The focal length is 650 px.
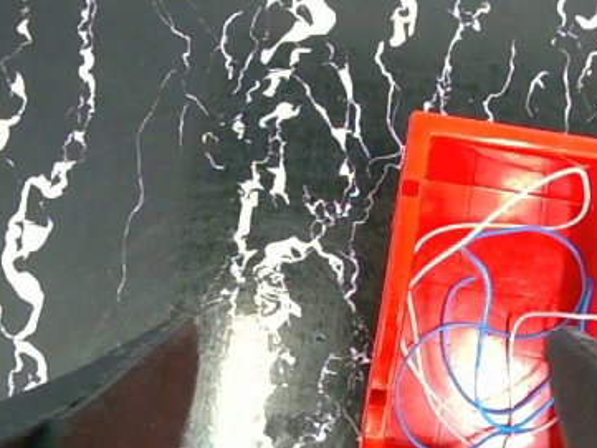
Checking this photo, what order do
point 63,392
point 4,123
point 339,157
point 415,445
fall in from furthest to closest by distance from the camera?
point 4,123, point 339,157, point 415,445, point 63,392

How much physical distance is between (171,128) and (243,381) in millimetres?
145

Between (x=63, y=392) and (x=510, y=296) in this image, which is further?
(x=510, y=296)

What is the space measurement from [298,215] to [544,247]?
0.444 ft

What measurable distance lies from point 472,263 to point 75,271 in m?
0.214

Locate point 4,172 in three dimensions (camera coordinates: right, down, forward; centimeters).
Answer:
(-16.0, -2.7, 37.8)

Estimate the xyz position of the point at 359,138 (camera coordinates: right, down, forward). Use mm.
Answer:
(35, -48, 360)

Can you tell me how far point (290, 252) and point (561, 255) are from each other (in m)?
0.147

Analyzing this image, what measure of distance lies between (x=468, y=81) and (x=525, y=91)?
0.032 m

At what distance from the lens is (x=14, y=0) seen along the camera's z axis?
1.296ft

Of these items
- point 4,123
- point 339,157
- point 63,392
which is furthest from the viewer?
point 4,123

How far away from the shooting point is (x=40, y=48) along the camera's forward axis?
38.8cm

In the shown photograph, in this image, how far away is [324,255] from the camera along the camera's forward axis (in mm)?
351

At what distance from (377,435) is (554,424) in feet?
0.380

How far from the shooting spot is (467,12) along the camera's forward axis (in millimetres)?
367

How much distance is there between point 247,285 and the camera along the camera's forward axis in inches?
13.89

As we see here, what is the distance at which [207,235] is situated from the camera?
1.181 ft

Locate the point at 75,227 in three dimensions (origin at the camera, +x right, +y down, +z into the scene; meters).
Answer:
(-0.120, 0.002, 0.368)

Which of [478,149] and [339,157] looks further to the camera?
[339,157]

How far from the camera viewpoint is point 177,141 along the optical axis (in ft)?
1.217

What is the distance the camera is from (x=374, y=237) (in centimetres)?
35.0

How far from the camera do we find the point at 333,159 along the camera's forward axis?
1.181 ft

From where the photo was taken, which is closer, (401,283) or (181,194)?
(401,283)
